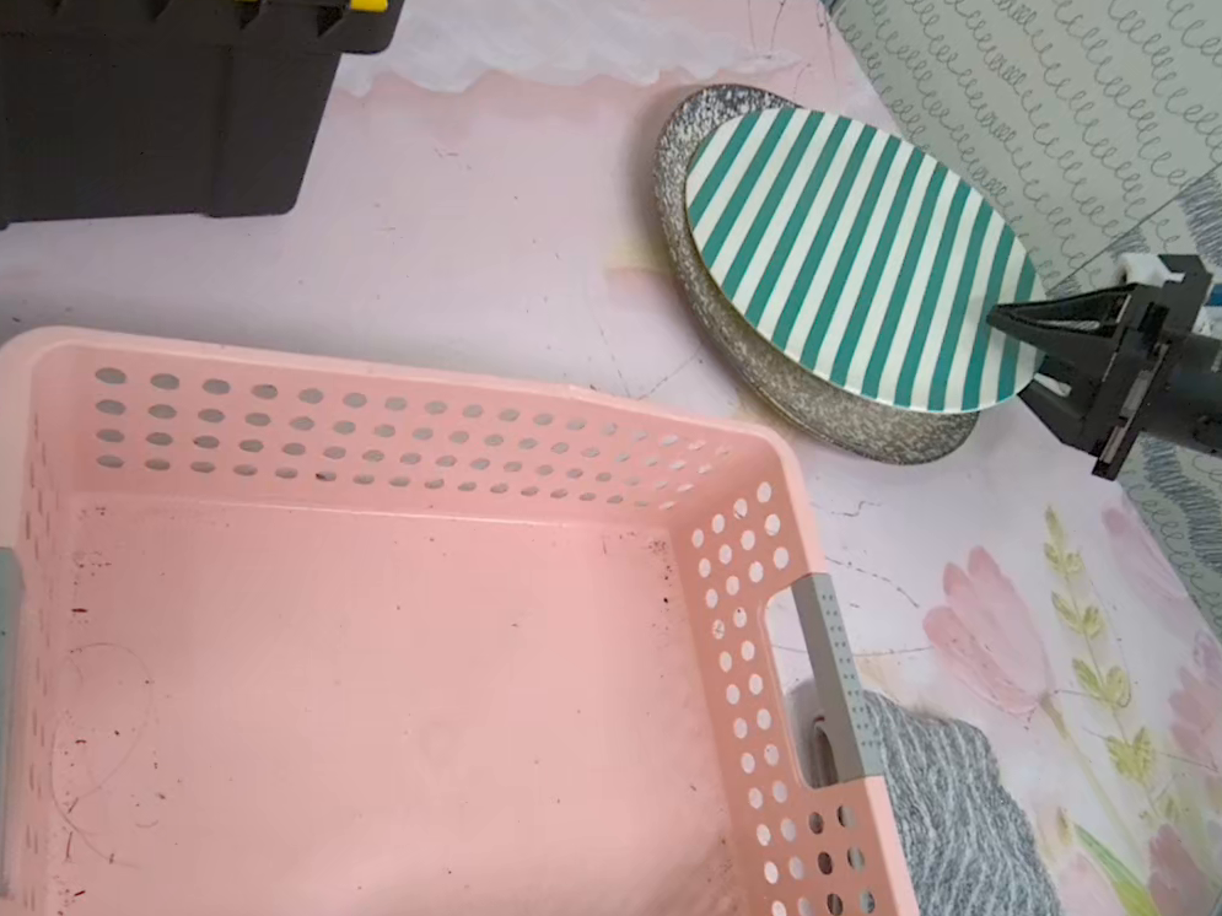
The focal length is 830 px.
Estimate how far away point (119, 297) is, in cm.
33.7
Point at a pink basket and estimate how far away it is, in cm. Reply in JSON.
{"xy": [378, 791], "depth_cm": 31.3}
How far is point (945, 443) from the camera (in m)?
0.536
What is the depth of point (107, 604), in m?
0.295
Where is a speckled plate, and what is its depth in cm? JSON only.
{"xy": [902, 437], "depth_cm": 51.0}
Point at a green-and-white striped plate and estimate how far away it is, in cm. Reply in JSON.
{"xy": [861, 253], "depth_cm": 53.7}
